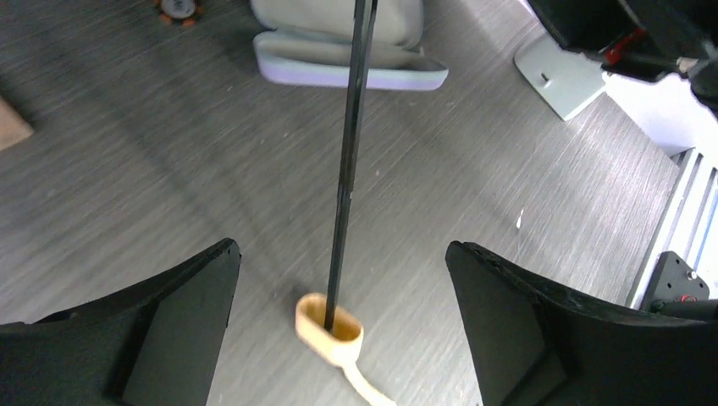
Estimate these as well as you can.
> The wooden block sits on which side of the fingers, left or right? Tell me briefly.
With the gripper as reference, the wooden block sits to the left.
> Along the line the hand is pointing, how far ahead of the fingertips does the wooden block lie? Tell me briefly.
The gripper's remaining advance to be level with the wooden block is 0.118 meters.
